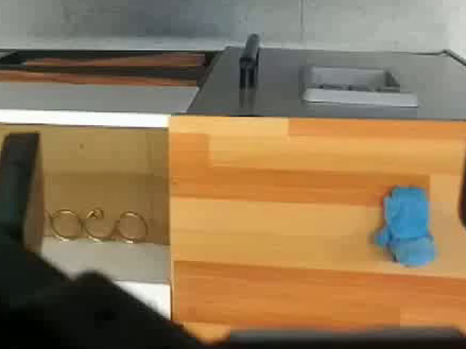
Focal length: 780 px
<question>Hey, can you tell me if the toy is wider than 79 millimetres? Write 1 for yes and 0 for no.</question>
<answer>0</answer>
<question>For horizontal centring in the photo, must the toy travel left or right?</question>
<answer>Left</answer>
